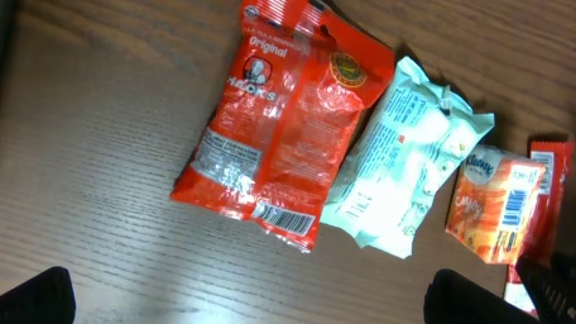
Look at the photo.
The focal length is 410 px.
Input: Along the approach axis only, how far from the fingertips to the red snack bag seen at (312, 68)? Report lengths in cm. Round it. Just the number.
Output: 18
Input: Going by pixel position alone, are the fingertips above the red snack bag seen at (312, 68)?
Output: no
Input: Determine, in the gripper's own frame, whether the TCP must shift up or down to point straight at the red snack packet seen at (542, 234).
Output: down
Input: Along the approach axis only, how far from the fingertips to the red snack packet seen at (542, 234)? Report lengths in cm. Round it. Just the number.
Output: 19
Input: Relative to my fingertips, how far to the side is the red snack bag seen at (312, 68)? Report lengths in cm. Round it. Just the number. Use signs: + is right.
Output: +4
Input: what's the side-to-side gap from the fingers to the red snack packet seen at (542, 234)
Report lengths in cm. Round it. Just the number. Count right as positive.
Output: +23
